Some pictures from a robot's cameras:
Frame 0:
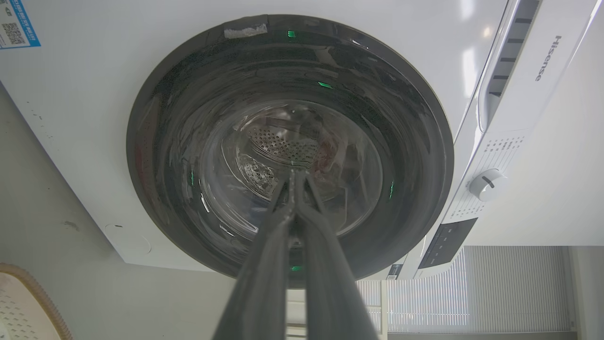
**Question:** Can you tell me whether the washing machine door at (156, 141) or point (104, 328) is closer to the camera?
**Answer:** the washing machine door at (156, 141)

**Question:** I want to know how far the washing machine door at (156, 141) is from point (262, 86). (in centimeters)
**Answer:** around 17.6 cm

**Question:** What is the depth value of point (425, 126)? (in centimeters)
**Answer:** around 30.1 cm

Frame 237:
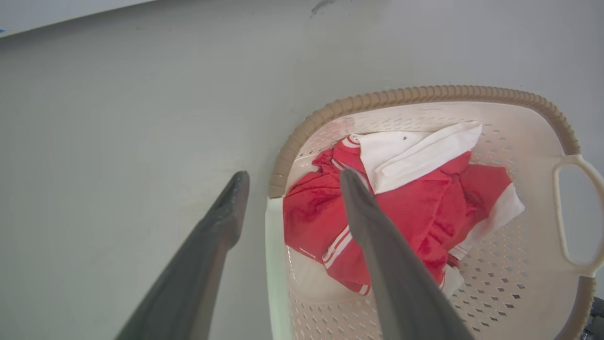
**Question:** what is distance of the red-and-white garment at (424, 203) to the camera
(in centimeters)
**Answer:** around 27.0 cm

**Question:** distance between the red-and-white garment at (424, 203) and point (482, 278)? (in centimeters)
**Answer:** around 12.3 cm

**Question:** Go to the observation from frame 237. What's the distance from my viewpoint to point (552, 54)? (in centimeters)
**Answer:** around 42.2 cm

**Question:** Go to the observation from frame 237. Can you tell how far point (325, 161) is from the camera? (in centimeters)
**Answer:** around 29.7 cm

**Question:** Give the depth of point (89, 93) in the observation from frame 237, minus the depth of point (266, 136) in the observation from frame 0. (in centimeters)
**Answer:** -12.7 cm

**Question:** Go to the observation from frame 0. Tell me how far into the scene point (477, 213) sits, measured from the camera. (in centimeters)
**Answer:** around 45.0 cm

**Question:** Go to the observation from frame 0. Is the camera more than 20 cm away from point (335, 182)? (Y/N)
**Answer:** Y

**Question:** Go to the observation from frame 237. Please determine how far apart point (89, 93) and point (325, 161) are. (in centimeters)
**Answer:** around 31.1 cm

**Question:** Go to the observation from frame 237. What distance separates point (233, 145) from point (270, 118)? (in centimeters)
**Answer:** around 6.3 cm

